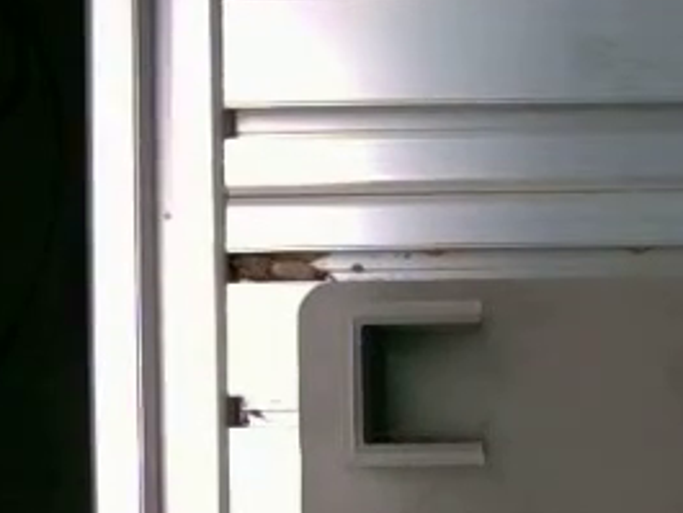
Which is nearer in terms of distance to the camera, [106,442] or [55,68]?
[106,442]

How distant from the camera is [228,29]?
0.298 meters

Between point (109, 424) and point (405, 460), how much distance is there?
3.72 inches

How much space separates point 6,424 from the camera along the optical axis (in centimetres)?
112.4

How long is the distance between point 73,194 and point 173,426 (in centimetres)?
90.5

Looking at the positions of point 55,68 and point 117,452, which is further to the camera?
point 55,68

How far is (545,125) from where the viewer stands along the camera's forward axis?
0.287m

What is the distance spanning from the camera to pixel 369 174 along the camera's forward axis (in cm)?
28.9

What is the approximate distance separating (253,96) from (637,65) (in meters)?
0.107

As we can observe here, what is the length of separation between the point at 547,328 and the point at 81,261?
3.051 ft

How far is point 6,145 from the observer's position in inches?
45.74

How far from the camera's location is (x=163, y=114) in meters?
0.297

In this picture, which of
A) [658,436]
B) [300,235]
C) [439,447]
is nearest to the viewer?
[439,447]

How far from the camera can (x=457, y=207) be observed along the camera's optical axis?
286mm

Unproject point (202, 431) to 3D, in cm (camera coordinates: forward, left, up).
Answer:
(28.3, 3.8, -4.9)

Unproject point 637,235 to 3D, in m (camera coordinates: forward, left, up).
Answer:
(0.281, -0.082, 0.006)

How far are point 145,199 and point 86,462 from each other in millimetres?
881

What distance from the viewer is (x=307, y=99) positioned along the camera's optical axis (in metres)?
0.293

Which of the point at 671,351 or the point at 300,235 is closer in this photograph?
the point at 671,351

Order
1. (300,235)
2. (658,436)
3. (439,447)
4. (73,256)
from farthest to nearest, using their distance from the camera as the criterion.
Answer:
(73,256), (300,235), (658,436), (439,447)

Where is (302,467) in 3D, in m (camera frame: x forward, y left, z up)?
(0.275, 0.010, -0.057)

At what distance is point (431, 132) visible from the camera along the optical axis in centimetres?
29.0

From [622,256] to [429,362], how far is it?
6.2 centimetres
